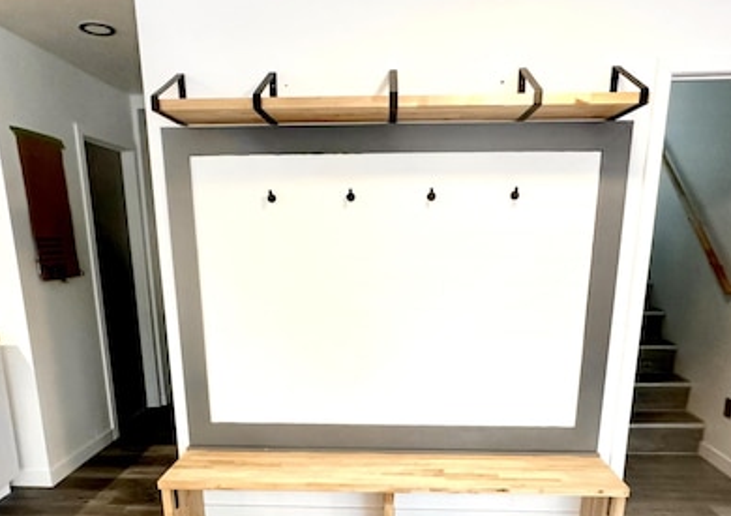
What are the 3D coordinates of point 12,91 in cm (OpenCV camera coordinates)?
(-185, -84, 256)

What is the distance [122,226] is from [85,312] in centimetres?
85

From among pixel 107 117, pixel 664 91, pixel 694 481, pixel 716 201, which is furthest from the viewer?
pixel 107 117

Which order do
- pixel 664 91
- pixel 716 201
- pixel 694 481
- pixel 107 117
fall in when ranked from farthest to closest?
pixel 107 117
pixel 716 201
pixel 694 481
pixel 664 91

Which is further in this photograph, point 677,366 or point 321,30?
point 677,366

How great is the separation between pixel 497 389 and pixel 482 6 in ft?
5.21

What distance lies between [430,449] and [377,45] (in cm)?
175

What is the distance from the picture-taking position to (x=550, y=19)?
6.09 feet

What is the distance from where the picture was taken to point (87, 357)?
2948 millimetres

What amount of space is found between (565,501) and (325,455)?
1.18 m

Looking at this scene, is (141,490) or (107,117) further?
(107,117)

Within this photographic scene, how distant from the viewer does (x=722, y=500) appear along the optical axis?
2.17m

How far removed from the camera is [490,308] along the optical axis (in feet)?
6.35

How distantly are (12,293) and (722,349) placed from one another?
4.14 m

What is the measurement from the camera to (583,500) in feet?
6.35

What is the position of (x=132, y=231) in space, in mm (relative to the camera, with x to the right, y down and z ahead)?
(-1783, -164, 3558)

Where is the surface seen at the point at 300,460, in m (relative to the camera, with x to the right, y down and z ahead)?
(-0.28, 0.92, 1.90)

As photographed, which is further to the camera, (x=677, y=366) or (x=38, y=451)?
(x=677, y=366)

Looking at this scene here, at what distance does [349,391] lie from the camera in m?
2.00

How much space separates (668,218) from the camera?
342 centimetres

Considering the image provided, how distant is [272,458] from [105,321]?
1948mm

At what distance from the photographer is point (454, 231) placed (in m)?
1.92

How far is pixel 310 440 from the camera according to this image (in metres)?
1.99
